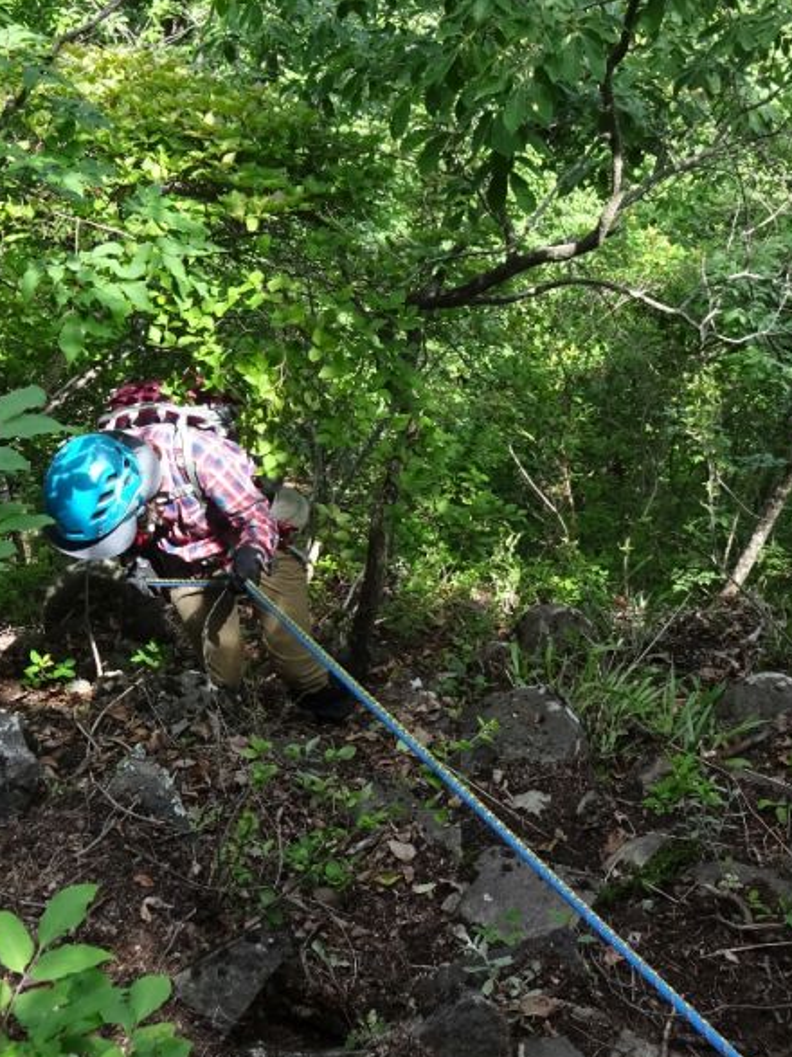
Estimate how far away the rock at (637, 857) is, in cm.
397.9
